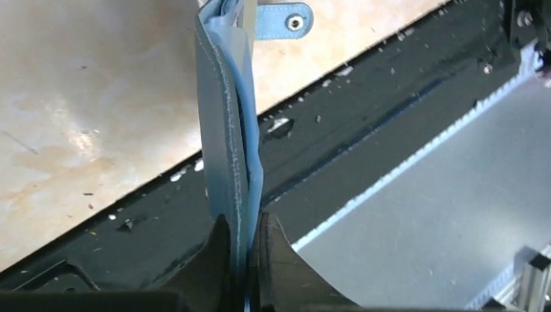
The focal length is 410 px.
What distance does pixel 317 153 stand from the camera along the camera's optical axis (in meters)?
0.322

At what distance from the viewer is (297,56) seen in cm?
27.9

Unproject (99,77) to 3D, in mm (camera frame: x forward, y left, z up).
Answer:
(210, 92, 41)

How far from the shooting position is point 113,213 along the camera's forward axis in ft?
0.797

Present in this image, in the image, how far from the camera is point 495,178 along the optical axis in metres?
0.510

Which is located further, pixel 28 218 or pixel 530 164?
pixel 530 164

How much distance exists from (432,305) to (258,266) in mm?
534

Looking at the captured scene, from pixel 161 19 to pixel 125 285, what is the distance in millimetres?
169

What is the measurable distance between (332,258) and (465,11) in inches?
9.55

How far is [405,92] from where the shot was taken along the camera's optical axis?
35.3 centimetres

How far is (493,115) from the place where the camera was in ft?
1.467

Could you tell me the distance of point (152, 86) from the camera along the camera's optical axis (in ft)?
0.748

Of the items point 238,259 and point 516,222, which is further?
point 516,222

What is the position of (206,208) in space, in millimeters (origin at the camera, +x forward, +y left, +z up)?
(279, 48, -36)

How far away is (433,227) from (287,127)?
0.265 m

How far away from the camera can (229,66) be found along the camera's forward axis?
0.112m

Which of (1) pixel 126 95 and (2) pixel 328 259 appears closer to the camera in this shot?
(1) pixel 126 95

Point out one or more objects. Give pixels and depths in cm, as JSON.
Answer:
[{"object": "card holder", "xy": [230, 130], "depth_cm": 10.9}]
